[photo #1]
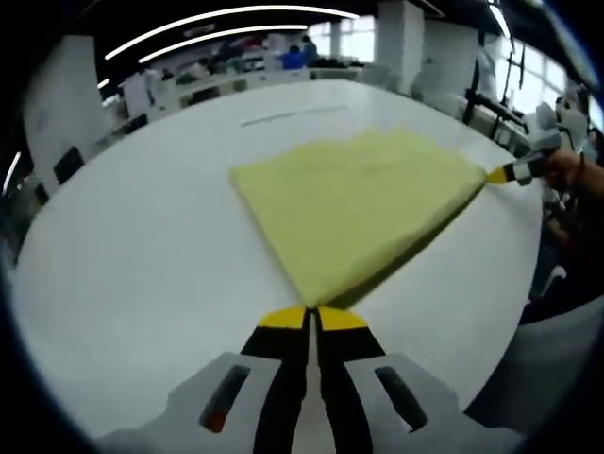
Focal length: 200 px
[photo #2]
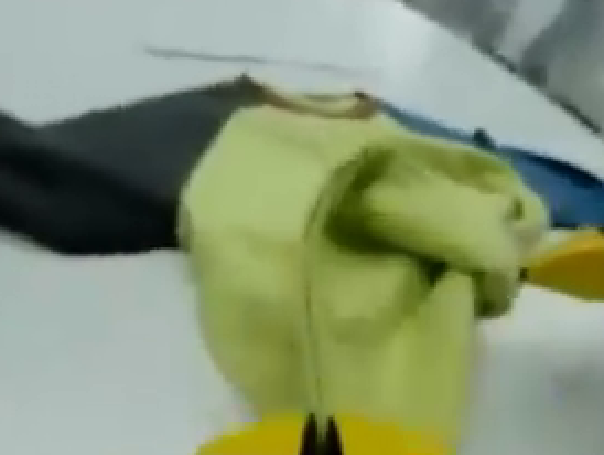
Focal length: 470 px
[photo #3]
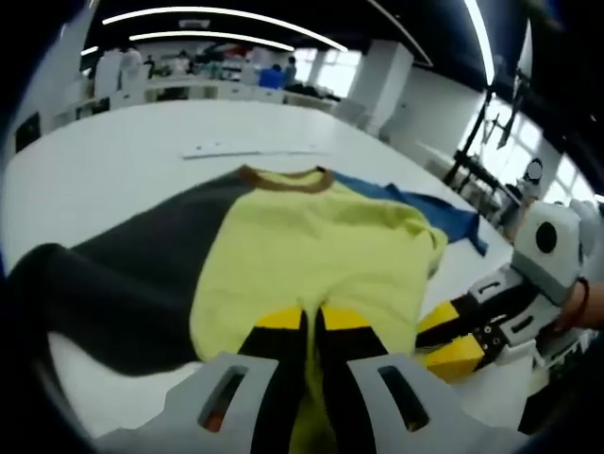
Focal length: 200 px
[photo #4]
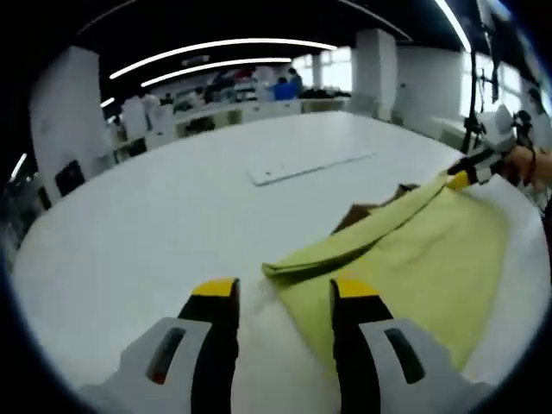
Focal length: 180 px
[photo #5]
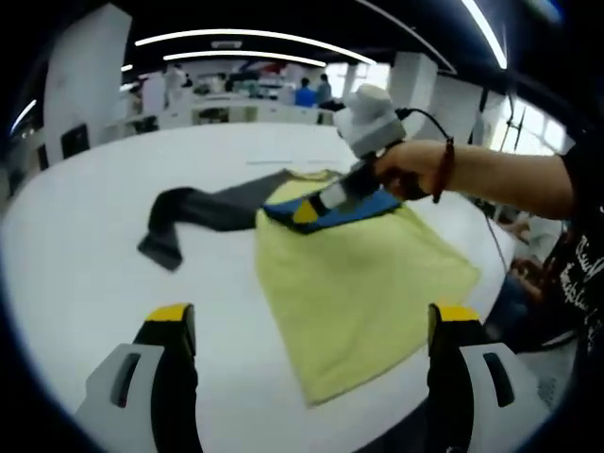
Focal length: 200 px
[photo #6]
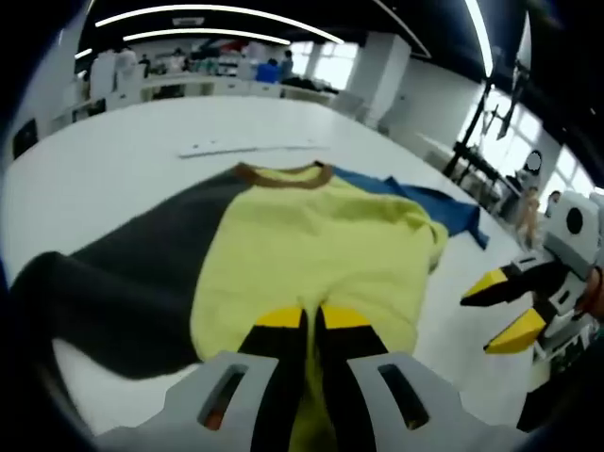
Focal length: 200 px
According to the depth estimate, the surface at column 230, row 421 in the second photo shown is sixteen centimetres from the camera.
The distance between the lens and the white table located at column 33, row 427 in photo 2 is thirteen centimetres.
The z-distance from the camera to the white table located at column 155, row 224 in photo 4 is twenty-two centimetres.
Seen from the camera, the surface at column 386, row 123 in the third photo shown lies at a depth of three hundred eighty-two centimetres.
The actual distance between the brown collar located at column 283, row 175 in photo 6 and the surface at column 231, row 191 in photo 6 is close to seven centimetres.
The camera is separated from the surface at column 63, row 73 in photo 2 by thirty-two centimetres.
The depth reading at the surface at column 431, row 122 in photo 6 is three hundred forty-one centimetres.
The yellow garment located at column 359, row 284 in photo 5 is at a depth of twenty-four centimetres.
